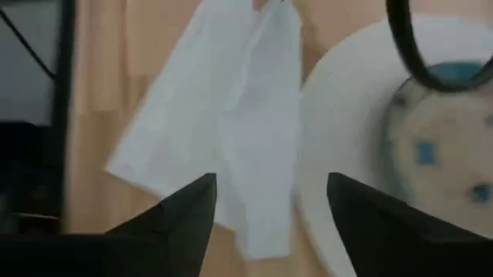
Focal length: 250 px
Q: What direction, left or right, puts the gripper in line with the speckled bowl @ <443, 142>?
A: right
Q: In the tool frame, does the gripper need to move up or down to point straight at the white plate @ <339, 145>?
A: down
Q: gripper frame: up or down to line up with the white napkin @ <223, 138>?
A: down
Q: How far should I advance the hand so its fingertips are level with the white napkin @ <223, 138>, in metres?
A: 0.127 m
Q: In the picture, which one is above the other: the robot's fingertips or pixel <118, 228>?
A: the robot's fingertips
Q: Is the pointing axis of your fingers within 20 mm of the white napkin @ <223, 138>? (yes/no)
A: no
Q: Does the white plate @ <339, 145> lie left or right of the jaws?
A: right
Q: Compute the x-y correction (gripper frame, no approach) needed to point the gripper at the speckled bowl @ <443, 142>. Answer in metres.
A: 0.178 m right and 0.031 m down
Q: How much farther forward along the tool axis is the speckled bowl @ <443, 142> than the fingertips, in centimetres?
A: 12.8 cm
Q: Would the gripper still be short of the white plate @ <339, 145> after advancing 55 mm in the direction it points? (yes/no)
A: yes
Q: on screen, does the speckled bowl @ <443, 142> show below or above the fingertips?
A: above
